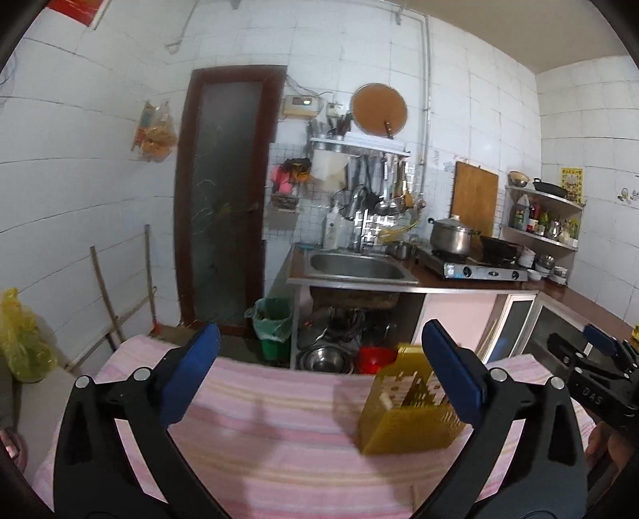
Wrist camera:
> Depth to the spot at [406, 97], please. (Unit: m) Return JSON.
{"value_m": 1.30}
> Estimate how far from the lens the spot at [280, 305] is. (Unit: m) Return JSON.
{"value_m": 1.49}
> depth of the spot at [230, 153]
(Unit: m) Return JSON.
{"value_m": 1.38}
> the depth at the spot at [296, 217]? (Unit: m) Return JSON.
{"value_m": 1.47}
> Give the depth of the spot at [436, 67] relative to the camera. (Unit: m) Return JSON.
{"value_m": 1.24}
